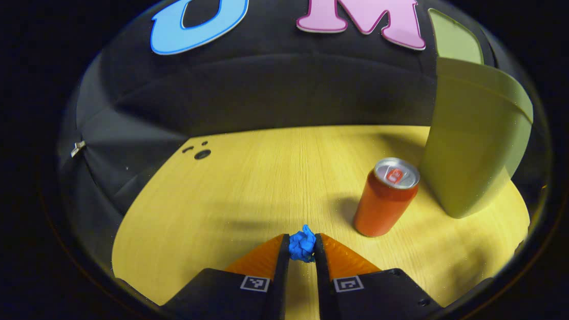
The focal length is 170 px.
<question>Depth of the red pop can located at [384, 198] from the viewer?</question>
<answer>~0.133 metres</answer>
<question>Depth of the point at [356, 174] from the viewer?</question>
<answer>~0.295 metres</answer>
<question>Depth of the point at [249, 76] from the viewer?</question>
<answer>~0.341 metres</answer>
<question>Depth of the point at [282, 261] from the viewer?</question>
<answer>~0.090 metres</answer>
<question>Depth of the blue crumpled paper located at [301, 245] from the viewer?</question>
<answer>~0.120 metres</answer>
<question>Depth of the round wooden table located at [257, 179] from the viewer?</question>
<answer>~0.310 metres</answer>
